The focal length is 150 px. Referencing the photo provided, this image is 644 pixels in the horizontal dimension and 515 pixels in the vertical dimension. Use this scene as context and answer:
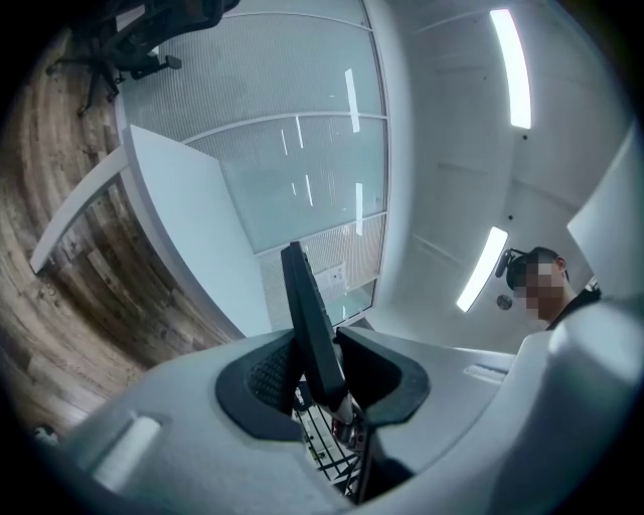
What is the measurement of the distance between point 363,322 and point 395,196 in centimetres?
241.9

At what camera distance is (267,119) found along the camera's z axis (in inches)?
33.83

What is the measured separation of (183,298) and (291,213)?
1.249 m

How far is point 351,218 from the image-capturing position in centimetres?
164.5

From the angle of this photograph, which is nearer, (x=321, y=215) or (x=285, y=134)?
(x=285, y=134)

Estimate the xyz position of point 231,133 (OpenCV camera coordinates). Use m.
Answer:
(-0.652, -0.889, 0.817)

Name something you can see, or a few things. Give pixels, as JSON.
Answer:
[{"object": "glass wall", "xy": [303, 152]}, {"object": "ceiling light strips", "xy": [512, 65]}]

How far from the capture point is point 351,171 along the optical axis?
135.8 centimetres

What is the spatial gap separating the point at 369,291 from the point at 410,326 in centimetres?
125.8

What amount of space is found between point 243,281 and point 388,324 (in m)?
3.005

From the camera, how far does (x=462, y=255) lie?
1795 millimetres

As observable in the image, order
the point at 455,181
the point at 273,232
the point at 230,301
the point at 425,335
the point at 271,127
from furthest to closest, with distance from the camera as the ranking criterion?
the point at 425,335
the point at 455,181
the point at 273,232
the point at 271,127
the point at 230,301

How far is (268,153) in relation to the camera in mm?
1004

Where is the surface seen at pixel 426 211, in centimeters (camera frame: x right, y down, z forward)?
(163.5, -70.0, 206.7)

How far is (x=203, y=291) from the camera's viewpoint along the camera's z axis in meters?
0.319

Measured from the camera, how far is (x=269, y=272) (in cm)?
154.6

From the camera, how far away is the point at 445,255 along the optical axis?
200.1 cm

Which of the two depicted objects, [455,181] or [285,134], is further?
[455,181]
